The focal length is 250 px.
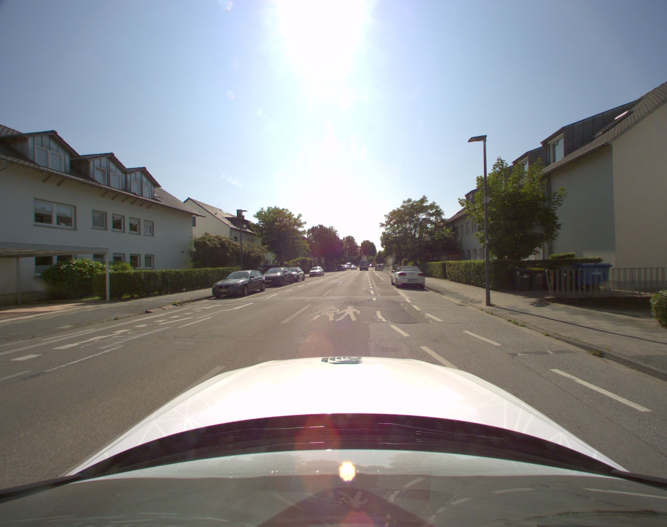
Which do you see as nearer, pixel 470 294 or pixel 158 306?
pixel 158 306

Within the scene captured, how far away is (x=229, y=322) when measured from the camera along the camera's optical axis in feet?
22.1

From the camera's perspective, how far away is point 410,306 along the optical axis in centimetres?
872

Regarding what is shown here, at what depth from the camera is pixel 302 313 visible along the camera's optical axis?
7.54 m

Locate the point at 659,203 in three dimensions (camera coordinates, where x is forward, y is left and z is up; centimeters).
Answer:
(1118, -1438, 257)

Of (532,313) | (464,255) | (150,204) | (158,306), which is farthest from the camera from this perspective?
(464,255)

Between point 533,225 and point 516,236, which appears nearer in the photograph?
point 533,225

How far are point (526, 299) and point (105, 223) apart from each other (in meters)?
24.6

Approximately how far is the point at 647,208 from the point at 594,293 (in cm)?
536

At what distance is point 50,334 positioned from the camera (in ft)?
20.9

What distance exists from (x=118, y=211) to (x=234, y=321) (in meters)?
17.9

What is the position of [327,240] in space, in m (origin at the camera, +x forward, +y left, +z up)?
(66.19, 2.87, 5.53)

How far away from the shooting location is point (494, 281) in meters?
12.2

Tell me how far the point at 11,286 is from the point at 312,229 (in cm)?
5800

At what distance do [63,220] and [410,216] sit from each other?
3184 centimetres

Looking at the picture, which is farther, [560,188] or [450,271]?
[450,271]

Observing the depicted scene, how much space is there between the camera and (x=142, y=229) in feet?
65.1

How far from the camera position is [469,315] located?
278 inches

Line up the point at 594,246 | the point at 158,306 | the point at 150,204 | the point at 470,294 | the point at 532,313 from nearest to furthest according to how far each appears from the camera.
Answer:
the point at 532,313 < the point at 158,306 < the point at 470,294 < the point at 594,246 < the point at 150,204

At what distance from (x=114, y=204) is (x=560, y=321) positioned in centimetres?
2478

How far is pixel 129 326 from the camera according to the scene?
6.85 metres

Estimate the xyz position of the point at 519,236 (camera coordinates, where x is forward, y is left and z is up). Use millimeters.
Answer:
(12876, -9337, 1325)

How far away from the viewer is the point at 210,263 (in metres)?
25.0
